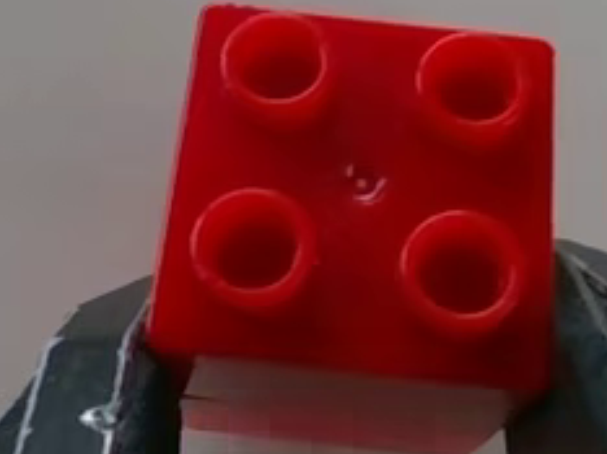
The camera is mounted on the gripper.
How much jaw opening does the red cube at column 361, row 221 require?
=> ~3.0 cm
